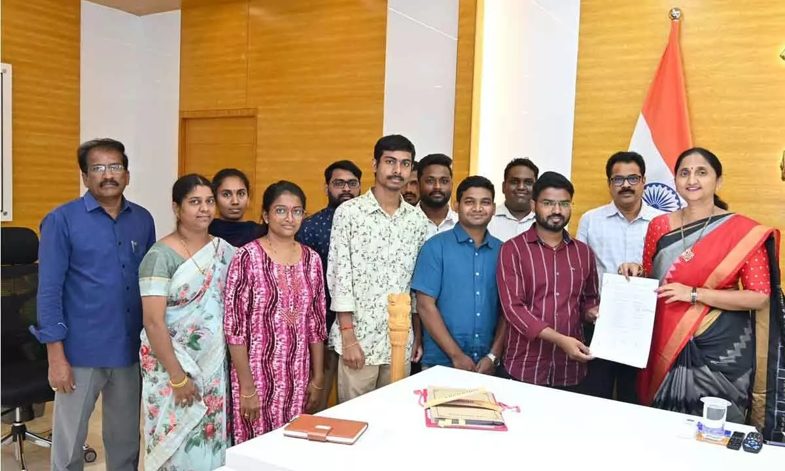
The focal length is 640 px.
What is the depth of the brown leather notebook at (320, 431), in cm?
159.0
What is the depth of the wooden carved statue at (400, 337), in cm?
207.8
